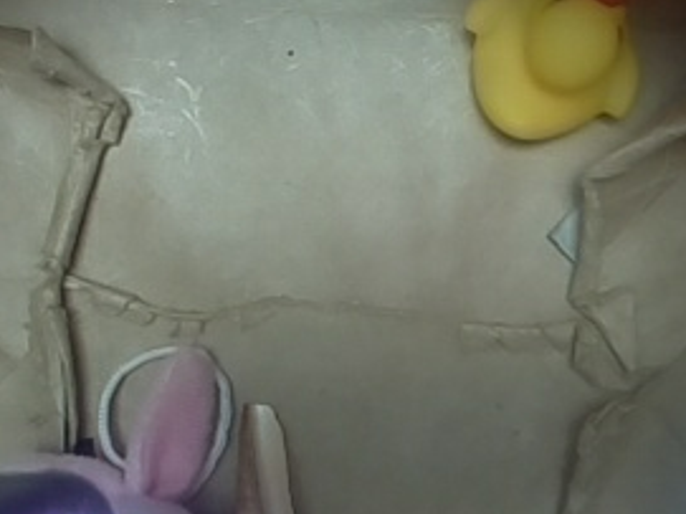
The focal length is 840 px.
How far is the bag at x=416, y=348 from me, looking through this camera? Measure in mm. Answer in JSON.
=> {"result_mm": 174}
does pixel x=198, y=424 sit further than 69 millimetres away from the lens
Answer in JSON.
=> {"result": true}
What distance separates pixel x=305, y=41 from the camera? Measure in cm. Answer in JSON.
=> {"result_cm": 16.7}
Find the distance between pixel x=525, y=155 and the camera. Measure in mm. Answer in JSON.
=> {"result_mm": 169}
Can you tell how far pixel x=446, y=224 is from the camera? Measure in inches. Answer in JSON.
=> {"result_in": 6.7}
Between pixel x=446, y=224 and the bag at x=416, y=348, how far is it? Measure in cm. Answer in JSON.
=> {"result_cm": 2.7}
